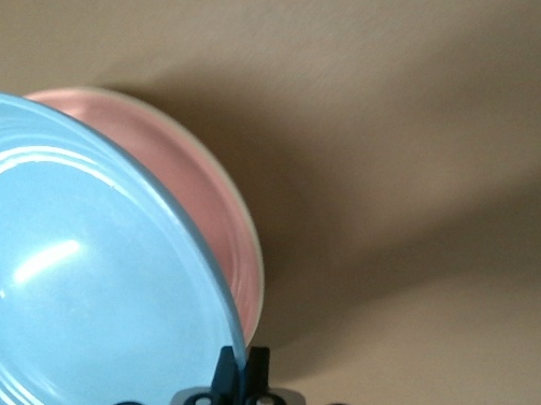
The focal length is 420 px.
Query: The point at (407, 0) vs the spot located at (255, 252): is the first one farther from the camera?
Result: No
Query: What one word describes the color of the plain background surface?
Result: Beige
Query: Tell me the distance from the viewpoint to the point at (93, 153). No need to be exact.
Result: The point at (93, 153) sits about 0.16 meters away.
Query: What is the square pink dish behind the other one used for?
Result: The pink dish is round, not square.
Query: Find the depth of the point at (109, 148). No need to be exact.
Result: It's 0.14 meters away.
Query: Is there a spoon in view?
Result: No, there's no spoon.
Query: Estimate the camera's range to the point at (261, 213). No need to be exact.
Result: Roughly 0.24 meters.
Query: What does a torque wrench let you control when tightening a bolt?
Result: How much turning force is applied
